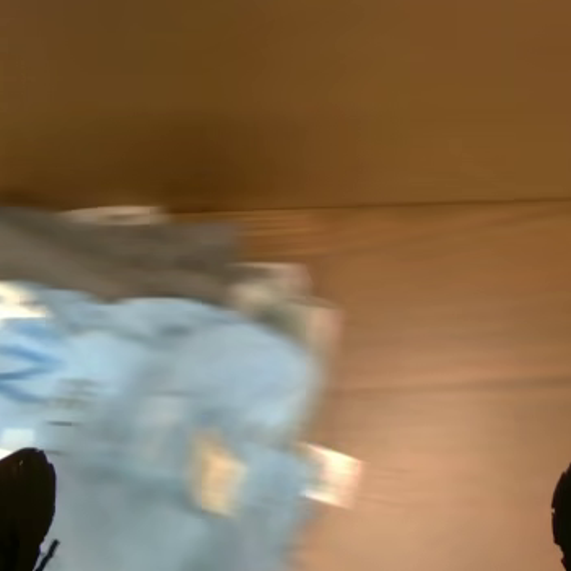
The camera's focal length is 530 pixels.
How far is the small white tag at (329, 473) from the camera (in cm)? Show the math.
True span ≈ 3.8 cm
Endpoints: (322, 501), (335, 450)
Apparent span = √((335 − 322)² + (501 − 450)²) = 53 px
Depth = focal length × true span ÷ apparent span = 530 × 3.8 ÷ 53 = 38.0 cm
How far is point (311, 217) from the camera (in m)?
0.478
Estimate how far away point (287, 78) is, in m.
0.306
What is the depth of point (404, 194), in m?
0.464
